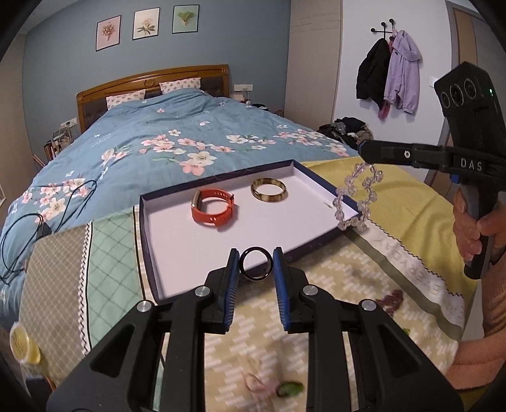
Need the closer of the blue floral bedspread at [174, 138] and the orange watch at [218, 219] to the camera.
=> The orange watch, by the look of it.
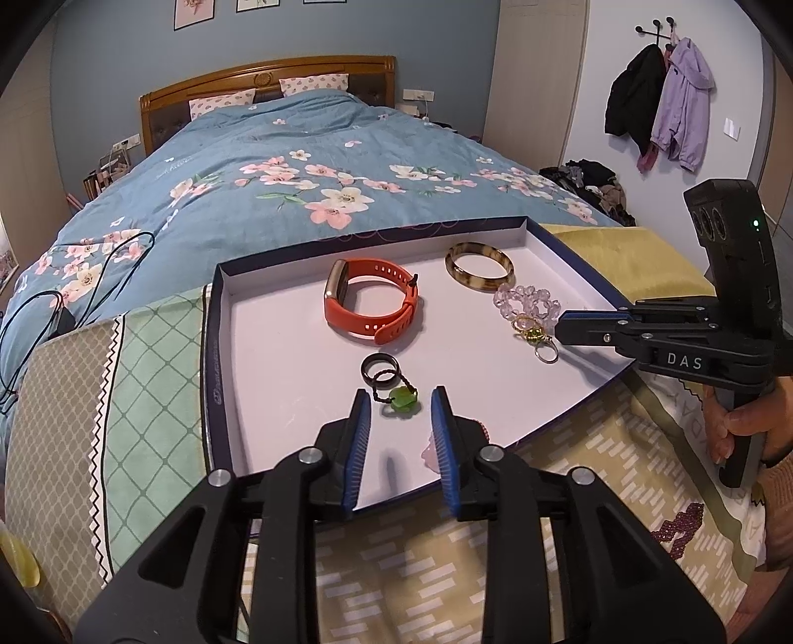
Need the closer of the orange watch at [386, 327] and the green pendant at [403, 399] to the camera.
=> The green pendant, by the look of it.
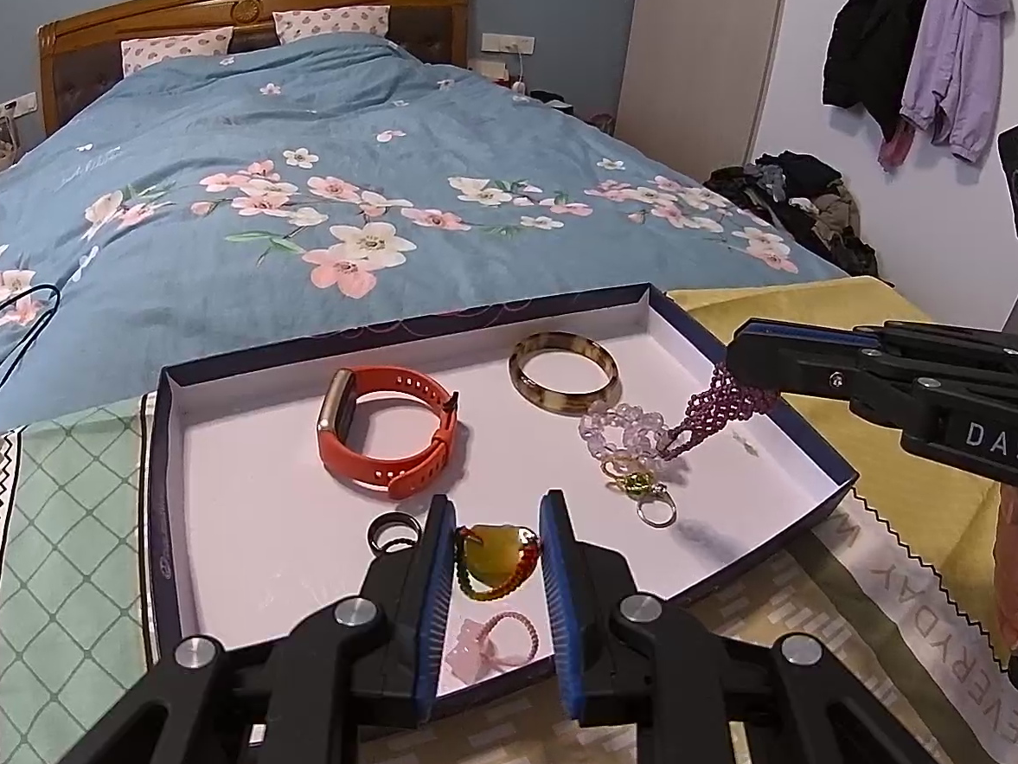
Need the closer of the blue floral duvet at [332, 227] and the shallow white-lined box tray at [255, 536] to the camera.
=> The shallow white-lined box tray, by the look of it.
